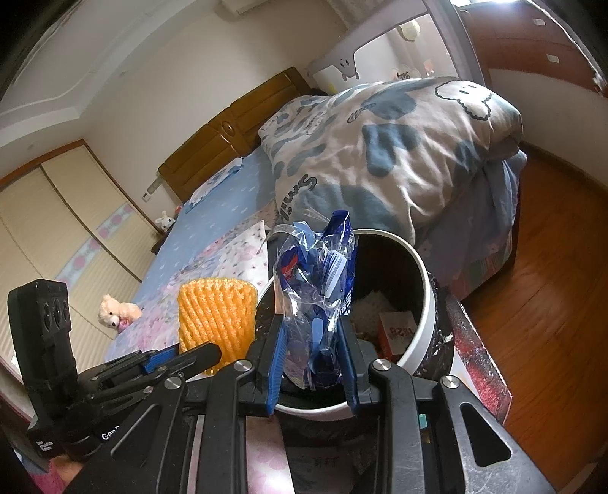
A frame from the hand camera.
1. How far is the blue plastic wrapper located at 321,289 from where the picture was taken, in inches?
4.6 in.
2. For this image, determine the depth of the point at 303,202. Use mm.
It's 451 mm away.
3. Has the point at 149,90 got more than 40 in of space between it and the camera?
Yep.
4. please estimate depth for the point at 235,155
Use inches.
It's 82.8 in away.
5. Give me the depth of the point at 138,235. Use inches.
That's 83.9 in.
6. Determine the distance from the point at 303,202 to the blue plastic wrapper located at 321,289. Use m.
Approximately 0.358 m.
